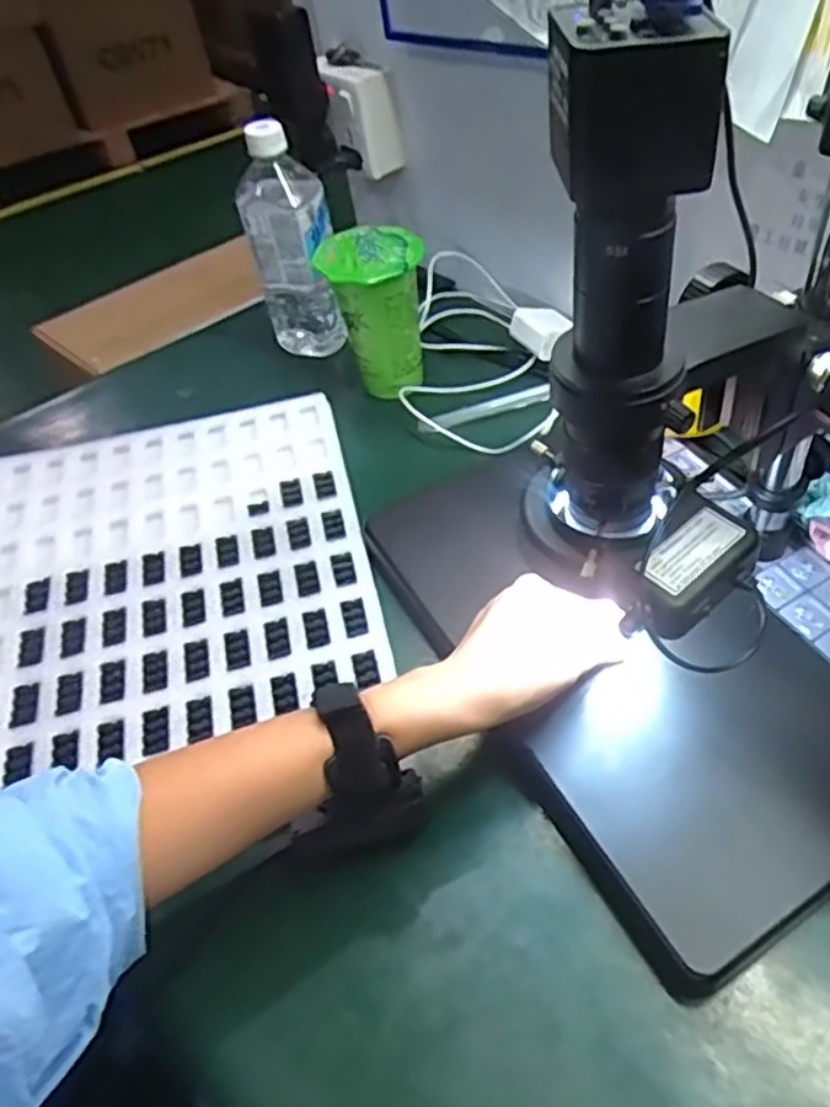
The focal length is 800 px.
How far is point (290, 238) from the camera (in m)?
0.670
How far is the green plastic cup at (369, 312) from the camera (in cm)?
67.2
